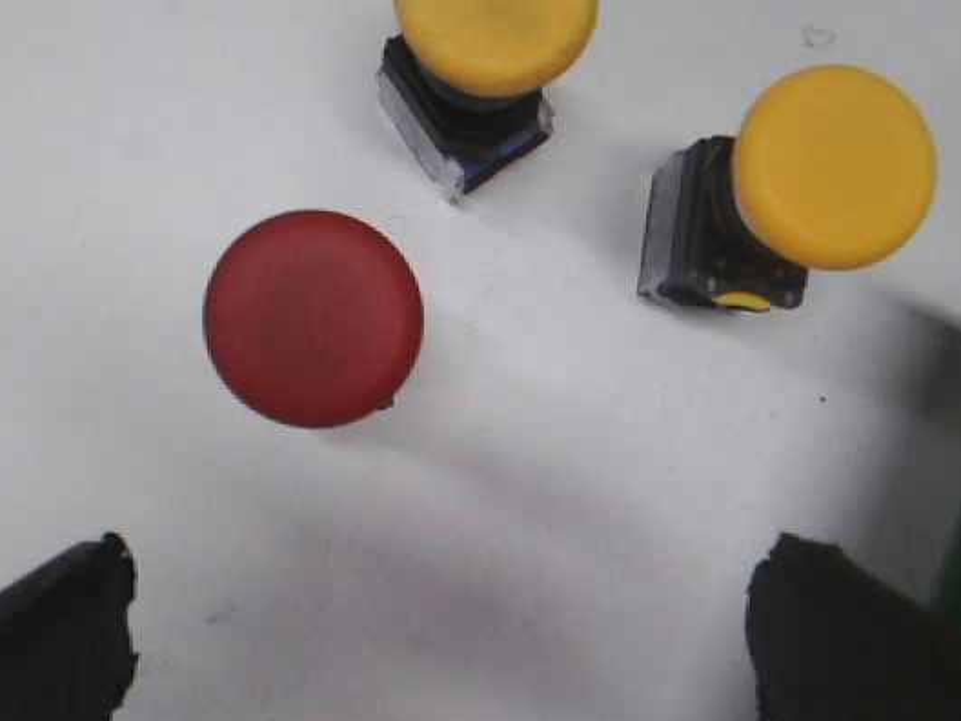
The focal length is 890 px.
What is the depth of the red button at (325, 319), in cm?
15.4
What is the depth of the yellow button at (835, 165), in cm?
16.7
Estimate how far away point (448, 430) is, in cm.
23.1
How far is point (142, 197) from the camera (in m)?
0.226
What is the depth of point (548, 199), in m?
0.237
